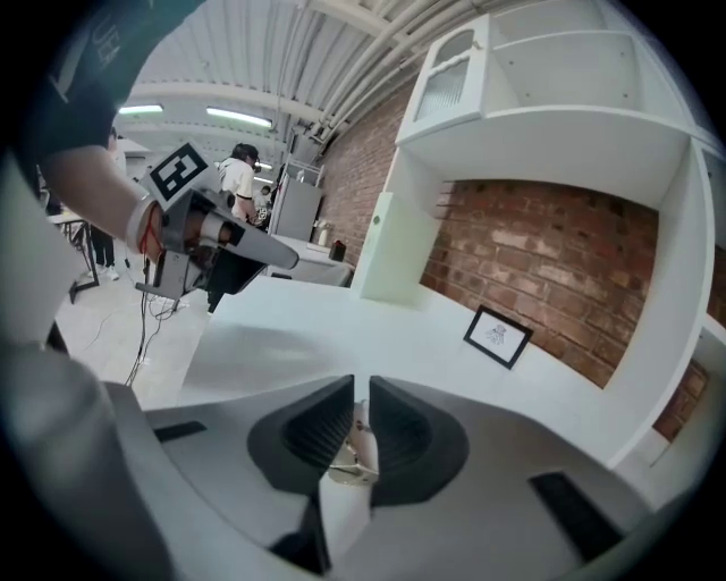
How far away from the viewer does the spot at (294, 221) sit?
Roughly 216.9 cm from the viewpoint.
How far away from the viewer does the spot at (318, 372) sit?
Roughly 20.4 cm from the viewpoint.
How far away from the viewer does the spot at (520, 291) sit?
Roughly 39.9 cm from the viewpoint.
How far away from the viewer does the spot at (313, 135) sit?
Roughly 229.8 cm from the viewpoint.
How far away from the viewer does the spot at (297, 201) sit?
Roughly 209.0 cm from the viewpoint.
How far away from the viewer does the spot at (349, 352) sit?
Roughly 26.4 cm from the viewpoint.
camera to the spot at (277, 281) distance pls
44.5 cm from the camera.
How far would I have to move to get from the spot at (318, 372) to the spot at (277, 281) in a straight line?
Somewhere around 33.0 cm.
